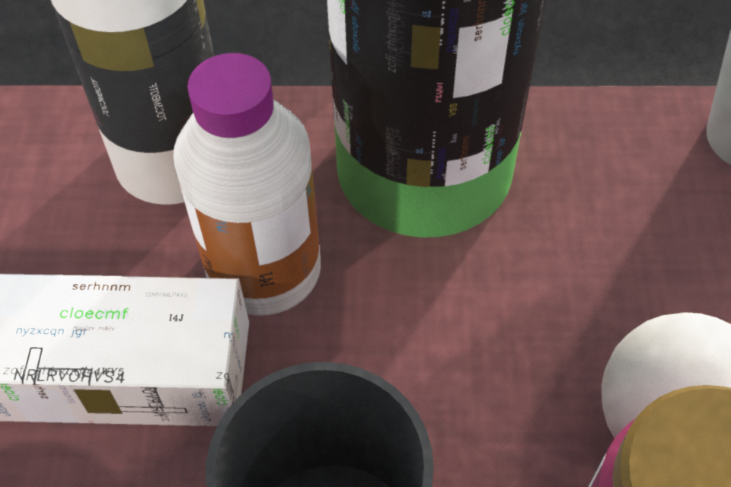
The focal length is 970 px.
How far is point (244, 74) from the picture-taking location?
0.353 metres

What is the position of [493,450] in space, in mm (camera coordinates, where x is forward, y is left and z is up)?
(403, -53, -86)

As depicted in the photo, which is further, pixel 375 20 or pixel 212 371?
pixel 212 371

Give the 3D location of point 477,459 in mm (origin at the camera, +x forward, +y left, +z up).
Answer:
(401, -46, -89)

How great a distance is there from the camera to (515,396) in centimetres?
41.6

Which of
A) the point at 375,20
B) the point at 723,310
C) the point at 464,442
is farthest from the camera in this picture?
the point at 723,310

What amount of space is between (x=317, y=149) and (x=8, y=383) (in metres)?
0.191

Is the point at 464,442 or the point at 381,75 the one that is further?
the point at 464,442

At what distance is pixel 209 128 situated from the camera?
13.88 inches

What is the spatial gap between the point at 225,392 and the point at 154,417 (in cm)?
4.2

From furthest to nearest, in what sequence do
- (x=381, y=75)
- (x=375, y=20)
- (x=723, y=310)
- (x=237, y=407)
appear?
(x=723, y=310)
(x=381, y=75)
(x=375, y=20)
(x=237, y=407)

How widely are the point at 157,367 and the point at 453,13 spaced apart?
0.177 m

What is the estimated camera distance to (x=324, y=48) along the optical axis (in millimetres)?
1510

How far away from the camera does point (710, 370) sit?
13.80 inches

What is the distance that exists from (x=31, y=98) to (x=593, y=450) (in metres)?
0.336

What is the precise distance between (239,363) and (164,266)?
7.2 cm

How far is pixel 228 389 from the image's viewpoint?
383 millimetres

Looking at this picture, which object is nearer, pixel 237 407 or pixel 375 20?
pixel 237 407

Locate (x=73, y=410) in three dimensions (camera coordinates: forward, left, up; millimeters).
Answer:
(400, 120, -69)

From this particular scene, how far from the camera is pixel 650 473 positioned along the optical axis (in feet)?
0.869

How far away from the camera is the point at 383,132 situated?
0.406m

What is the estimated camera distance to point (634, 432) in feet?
0.892

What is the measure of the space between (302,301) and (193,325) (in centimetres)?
6.6
